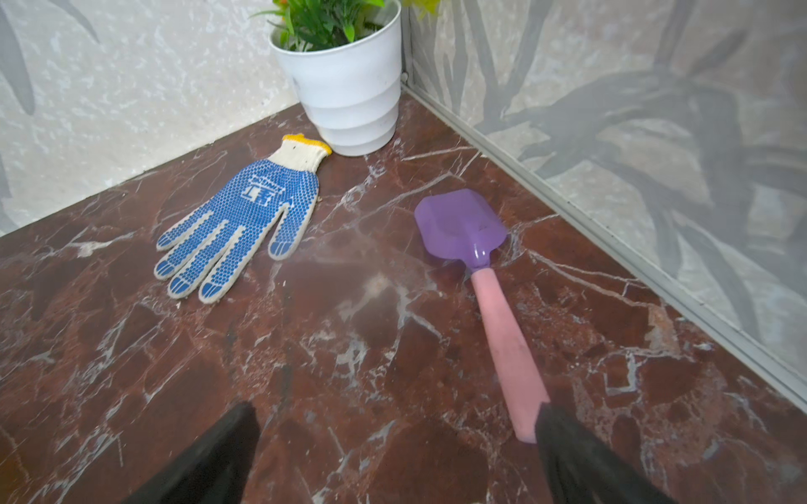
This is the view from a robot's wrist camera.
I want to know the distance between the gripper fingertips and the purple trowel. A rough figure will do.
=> 17 cm
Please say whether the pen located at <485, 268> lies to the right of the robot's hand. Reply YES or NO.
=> no pen in this image
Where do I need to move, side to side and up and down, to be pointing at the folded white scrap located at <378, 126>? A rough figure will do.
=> not visible
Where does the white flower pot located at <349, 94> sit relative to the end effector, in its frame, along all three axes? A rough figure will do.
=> left 5 cm, up 9 cm, forward 25 cm
